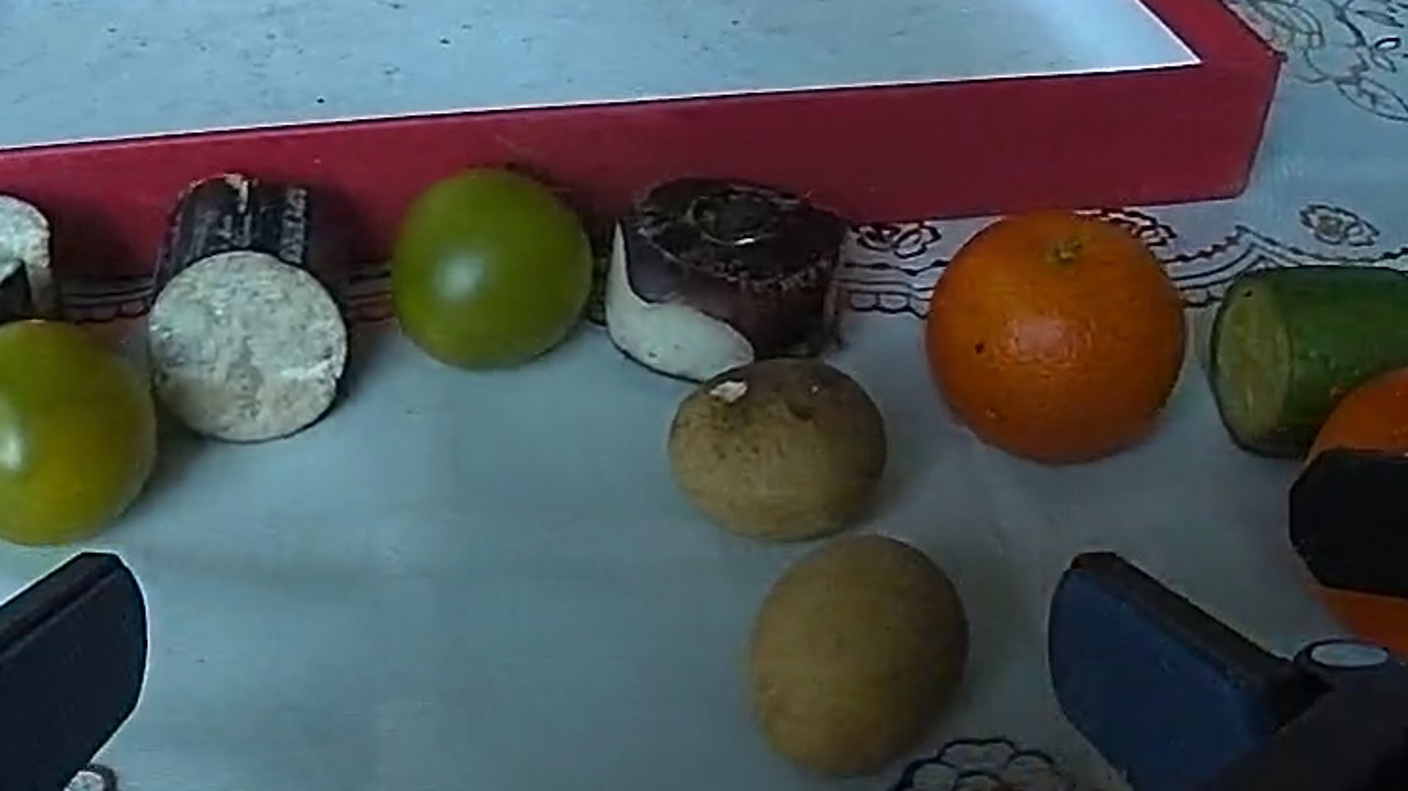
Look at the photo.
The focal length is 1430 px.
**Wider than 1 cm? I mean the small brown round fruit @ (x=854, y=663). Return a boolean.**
true

